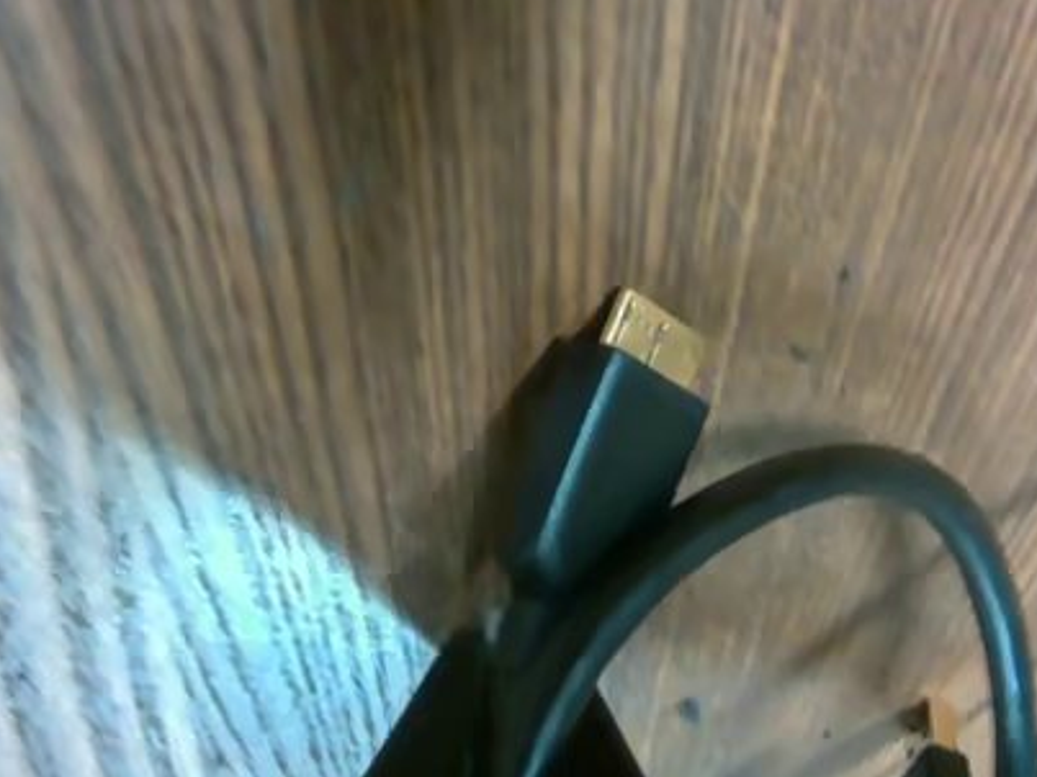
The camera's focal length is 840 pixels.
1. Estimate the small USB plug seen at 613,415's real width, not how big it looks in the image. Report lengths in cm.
1.7 cm
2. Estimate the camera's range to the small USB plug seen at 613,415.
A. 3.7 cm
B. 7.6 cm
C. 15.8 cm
B. 7.6 cm
